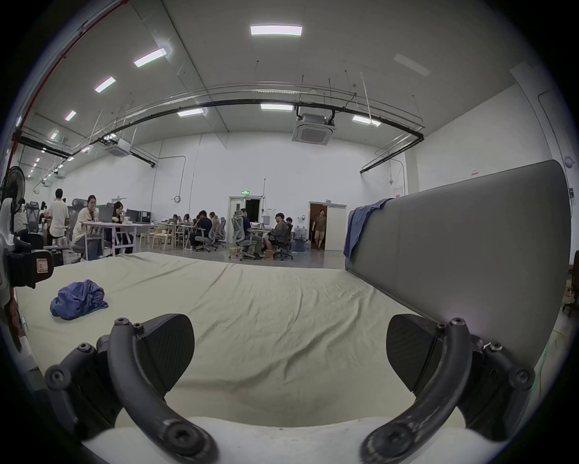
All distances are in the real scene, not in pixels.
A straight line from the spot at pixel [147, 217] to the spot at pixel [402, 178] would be 41.0 ft long.
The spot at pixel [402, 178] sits 21.7 ft from the camera.
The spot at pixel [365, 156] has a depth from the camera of 24.5 ft.
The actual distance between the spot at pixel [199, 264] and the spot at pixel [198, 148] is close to 26.7 ft.
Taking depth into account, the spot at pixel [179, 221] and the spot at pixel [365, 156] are 29.1 ft apart.
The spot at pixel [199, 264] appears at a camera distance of 3.9 ft.
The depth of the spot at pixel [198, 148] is 22.9 ft.
